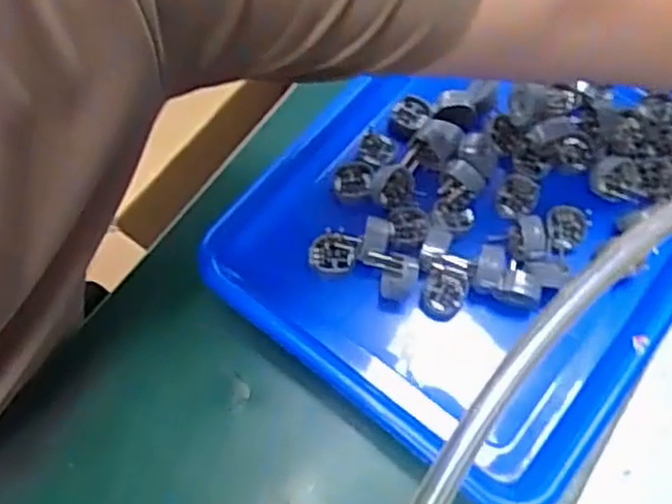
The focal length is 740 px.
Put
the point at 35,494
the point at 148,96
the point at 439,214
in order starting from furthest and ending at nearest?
the point at 439,214, the point at 35,494, the point at 148,96

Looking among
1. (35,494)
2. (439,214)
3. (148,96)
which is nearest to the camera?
(148,96)

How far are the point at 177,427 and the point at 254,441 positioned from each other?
0.047m

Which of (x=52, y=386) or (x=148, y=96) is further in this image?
(x=52, y=386)

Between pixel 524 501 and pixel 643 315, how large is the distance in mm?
135

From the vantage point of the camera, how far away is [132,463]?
429 mm

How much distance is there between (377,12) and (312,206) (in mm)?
214

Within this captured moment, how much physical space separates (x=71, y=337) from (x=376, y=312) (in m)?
0.187

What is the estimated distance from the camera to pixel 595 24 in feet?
1.138

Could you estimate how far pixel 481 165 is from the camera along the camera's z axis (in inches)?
18.88

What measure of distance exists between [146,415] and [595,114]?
356 millimetres

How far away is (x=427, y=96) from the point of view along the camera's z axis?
50.3 centimetres

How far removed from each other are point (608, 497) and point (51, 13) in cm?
38.0

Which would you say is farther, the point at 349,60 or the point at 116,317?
the point at 116,317

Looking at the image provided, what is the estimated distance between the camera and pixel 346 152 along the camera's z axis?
494 millimetres

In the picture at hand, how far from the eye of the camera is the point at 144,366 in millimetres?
448

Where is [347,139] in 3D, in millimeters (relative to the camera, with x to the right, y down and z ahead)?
(8, -75, 495)

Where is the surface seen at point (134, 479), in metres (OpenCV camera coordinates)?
(-0.117, 0.132, 0.428)

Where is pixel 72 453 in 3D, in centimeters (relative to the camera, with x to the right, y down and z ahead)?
(-15.3, 11.7, 42.8)

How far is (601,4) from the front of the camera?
33.7 centimetres

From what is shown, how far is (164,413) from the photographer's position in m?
0.439

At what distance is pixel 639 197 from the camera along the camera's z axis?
48.3 centimetres

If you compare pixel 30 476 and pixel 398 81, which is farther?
pixel 398 81
